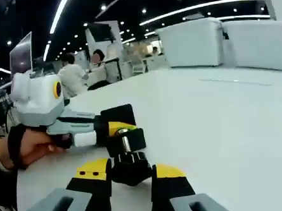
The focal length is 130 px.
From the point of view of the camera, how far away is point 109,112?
196 millimetres

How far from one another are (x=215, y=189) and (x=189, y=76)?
518 millimetres

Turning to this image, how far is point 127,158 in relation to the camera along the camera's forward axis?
0.105 m

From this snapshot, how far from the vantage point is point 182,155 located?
0.153 metres

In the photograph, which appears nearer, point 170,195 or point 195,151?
point 170,195

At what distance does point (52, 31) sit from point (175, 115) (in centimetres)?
486.6

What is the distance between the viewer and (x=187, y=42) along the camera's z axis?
0.694 m

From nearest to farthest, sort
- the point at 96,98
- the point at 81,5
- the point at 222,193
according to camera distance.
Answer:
the point at 222,193
the point at 96,98
the point at 81,5

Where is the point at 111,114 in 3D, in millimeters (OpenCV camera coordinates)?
(-44, 14, 197)

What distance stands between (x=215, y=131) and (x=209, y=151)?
0.149 feet

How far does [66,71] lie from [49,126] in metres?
1.625

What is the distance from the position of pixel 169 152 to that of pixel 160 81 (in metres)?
0.424

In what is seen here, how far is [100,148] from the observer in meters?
0.192

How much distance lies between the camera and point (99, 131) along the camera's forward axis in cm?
17.5

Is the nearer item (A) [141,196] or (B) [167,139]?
(A) [141,196]

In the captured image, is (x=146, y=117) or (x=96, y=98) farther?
(x=96, y=98)

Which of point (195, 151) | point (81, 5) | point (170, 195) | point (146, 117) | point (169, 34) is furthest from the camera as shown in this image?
point (81, 5)

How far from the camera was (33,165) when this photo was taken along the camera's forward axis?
0.149 meters

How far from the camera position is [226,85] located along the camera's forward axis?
0.352 metres

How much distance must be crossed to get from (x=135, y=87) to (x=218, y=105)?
0.349 metres

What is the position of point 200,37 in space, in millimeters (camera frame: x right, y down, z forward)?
(336, -373, 625)

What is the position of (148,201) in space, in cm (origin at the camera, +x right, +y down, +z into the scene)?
(0.8, 9.0, 10.1)

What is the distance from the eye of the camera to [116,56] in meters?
1.899
